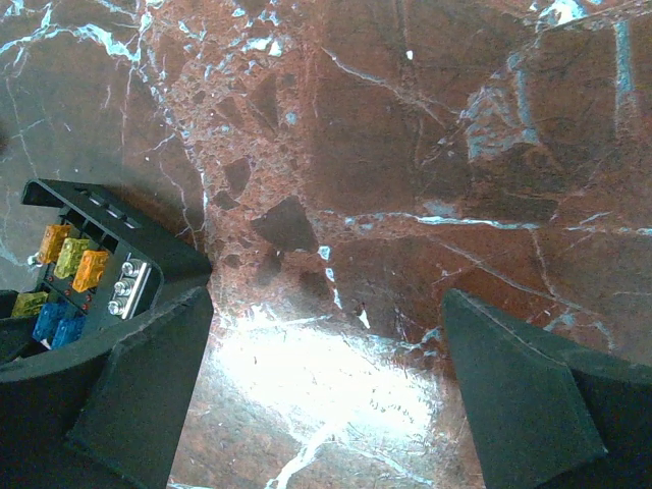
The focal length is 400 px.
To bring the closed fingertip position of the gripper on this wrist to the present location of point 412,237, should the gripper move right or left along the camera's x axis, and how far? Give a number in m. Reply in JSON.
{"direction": "right", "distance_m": 0.038}

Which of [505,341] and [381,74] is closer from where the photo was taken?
[505,341]

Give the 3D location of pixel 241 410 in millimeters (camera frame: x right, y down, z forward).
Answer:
(-41, 77, 188)

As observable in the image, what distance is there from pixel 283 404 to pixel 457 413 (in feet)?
0.247

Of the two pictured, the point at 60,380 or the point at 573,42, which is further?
the point at 573,42

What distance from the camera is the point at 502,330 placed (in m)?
0.100

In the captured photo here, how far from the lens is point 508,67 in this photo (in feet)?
0.456

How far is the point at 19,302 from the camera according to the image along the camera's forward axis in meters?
0.190

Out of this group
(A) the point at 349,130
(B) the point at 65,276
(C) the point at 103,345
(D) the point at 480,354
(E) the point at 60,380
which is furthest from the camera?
(B) the point at 65,276

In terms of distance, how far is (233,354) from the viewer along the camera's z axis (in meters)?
0.187

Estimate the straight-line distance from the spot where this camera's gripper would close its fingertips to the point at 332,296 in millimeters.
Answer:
21

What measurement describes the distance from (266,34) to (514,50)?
99 mm

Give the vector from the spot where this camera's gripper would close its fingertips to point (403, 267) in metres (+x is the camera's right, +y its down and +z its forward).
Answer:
(0.035, -0.010, 0.008)

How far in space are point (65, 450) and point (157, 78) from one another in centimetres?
17.1

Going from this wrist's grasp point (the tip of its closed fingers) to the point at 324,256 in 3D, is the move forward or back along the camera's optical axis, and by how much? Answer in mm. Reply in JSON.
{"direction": "forward", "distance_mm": 19}

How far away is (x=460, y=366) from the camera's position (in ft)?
0.428

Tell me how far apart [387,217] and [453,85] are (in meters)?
0.054

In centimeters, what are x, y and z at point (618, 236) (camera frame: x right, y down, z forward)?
(9.7, -0.4, 13.2)

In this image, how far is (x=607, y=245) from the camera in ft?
0.437

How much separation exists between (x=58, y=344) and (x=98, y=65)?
0.138 meters

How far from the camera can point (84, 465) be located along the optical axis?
2.96 inches

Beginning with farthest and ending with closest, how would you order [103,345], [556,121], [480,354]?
1. [556,121]
2. [480,354]
3. [103,345]

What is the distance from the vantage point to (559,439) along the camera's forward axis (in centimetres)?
7.5

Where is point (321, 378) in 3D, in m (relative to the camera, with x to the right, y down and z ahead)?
(-0.003, 0.057, 0.173)

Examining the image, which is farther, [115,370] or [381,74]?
[381,74]

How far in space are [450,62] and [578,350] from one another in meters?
0.108

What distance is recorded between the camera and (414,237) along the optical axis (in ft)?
0.508
